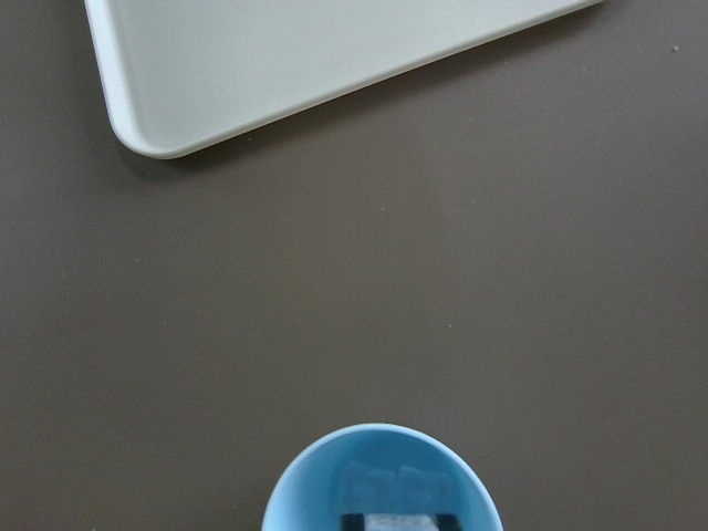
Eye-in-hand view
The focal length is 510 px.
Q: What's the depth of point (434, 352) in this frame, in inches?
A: 9.8
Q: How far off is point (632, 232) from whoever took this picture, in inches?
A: 9.7
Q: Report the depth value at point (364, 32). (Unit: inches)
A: 11.4
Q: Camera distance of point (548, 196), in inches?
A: 10.1
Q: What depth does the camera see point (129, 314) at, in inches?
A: 10.8
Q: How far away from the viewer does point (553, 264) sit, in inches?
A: 9.8
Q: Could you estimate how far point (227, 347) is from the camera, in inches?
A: 10.4
